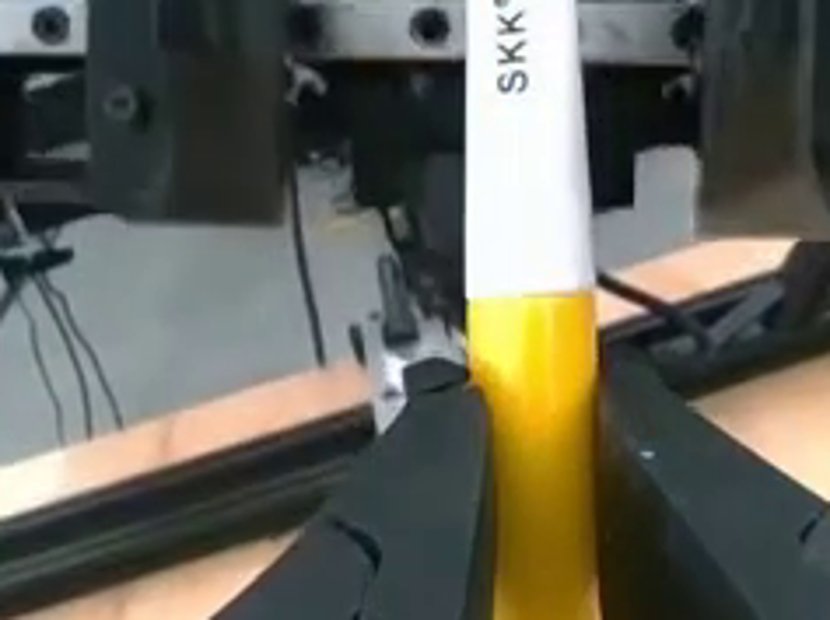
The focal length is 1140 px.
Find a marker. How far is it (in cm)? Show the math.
Pixel: (523, 96)
Opposite edges: (468, 262), (594, 258)
Apparent size = sqrt((594 - 468)^2 + (262 - 258)^2) = 126 px
Actual size ≈ 1.1 cm
Distance from the camera = focal length * actual size / apparent size = 1140 * 1.1 / 126 = 10.0 cm
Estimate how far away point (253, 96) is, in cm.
15.6
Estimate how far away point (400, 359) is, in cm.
65.7
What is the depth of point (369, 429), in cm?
61.0
